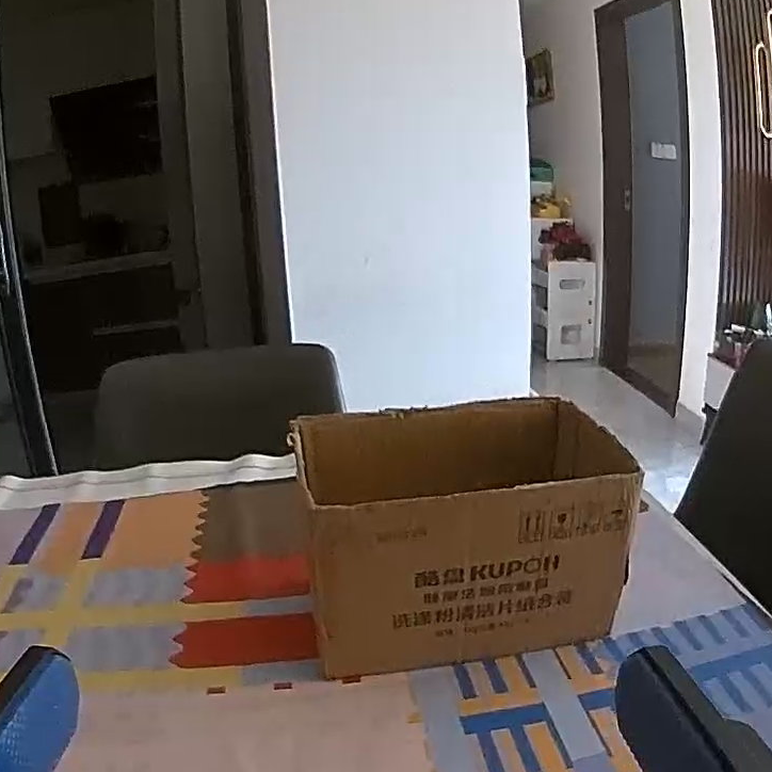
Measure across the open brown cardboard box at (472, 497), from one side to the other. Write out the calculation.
Physical span: about 20.8 cm
Opposite edges: (463, 403), (488, 659)
Span in pixels = sqrt((488 - 463)^2 + (659 - 403)^2) = 257 px
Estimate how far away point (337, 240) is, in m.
1.474
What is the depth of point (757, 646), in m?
0.440
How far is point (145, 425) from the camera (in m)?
0.943
